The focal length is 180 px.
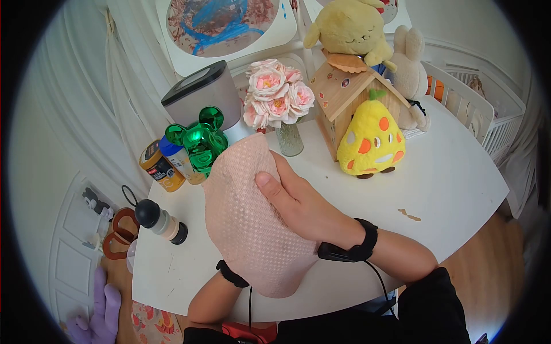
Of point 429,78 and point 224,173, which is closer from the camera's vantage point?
point 224,173

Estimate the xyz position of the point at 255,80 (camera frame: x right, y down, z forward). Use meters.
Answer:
(-0.056, -0.199, 0.361)

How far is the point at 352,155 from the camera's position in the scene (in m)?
0.382

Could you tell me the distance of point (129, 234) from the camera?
1421 mm

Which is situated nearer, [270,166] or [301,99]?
[270,166]

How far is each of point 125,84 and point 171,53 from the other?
0.529m

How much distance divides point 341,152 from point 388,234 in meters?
0.238

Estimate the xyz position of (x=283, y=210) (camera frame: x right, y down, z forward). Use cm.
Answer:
(0.4, 4.8, 19.7)

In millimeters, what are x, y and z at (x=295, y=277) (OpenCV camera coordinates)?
(26, 189, 263)

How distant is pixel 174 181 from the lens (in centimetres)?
56.8

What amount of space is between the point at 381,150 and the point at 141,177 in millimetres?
1324

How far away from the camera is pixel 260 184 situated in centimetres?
20.7

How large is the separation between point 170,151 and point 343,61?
530mm

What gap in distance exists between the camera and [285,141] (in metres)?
0.506

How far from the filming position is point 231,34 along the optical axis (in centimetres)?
44.8

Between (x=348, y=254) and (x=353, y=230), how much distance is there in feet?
0.144

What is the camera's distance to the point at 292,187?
0.709ft

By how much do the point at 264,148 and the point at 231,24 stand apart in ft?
1.695

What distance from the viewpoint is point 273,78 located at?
0.361m

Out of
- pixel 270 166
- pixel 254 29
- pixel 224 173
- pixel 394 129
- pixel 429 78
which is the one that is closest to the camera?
pixel 224 173

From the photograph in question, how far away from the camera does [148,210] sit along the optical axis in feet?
1.159

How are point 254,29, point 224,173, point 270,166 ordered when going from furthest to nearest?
1. point 254,29
2. point 270,166
3. point 224,173

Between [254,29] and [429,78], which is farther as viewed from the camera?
[429,78]
